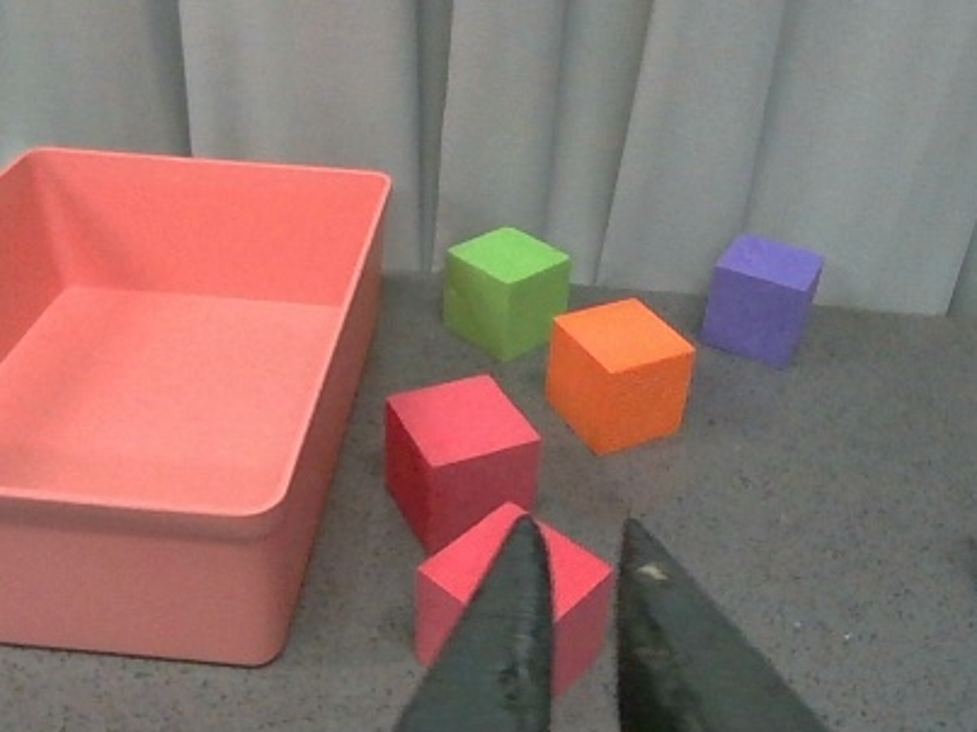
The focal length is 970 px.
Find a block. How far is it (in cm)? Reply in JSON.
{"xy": [461, 449], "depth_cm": 46.7}
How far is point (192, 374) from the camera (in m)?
0.604
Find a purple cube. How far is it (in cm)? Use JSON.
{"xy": [762, 279], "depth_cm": 62.6}
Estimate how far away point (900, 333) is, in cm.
70.0
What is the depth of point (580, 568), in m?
0.408
